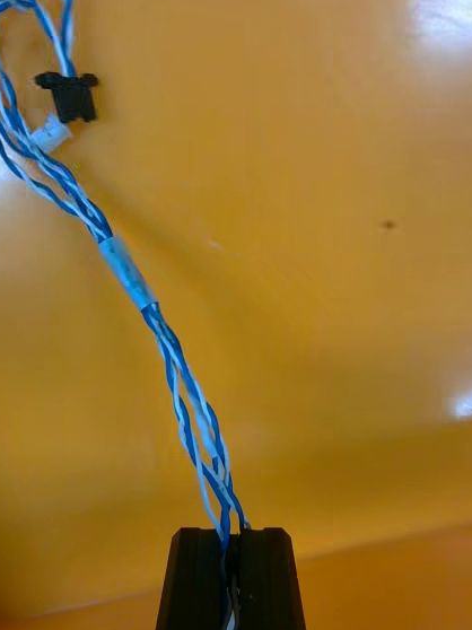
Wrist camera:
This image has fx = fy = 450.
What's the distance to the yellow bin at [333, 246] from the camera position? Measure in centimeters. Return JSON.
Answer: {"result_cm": 12.6}
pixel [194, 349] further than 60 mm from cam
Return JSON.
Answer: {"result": true}
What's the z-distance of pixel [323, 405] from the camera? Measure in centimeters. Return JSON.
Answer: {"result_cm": 14.3}
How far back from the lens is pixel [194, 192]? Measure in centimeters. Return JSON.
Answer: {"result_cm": 12.1}
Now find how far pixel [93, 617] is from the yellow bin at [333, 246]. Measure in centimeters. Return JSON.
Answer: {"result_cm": 16.2}
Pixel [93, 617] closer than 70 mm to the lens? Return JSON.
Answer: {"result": false}
